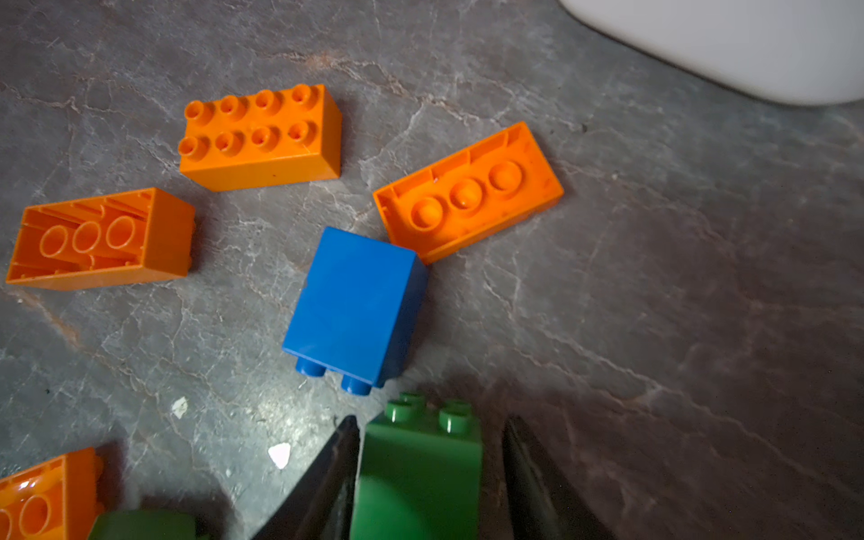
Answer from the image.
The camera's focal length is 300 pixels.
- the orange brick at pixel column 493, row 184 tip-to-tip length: 0.064 m
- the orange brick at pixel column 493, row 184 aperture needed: 0.034 m
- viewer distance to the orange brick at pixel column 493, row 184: 0.117 m
